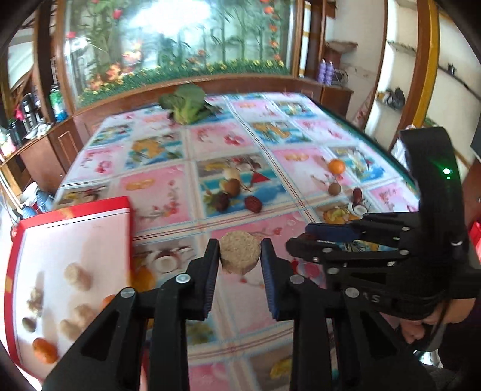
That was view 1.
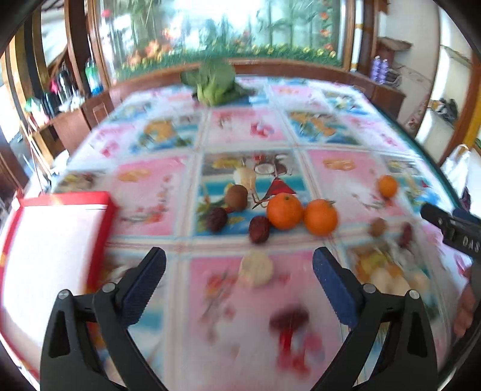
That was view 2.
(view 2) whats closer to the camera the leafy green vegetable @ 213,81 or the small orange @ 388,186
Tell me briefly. The small orange, I think.
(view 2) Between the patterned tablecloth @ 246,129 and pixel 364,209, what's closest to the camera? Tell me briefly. I'd say pixel 364,209.
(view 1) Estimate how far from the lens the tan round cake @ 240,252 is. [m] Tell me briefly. It's roughly 0.109 m from the lens.
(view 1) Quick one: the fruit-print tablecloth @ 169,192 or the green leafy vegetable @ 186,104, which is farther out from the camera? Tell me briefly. The green leafy vegetable, I'd say.
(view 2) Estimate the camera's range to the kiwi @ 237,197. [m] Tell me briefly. I'd say 0.173 m.
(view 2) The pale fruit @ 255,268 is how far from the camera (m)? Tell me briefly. Estimated at 0.133 m.
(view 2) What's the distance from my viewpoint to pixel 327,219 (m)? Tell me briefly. That's 0.145 m.
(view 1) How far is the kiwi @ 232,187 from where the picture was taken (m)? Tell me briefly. It's 0.249 m away.
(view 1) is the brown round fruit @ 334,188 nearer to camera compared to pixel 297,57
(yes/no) Yes.
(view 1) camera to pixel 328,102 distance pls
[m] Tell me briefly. I'd say 1.307 m.
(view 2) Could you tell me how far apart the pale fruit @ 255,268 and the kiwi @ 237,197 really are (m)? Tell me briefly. Best guess: 0.069 m.
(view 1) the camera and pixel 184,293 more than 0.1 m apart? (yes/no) No.
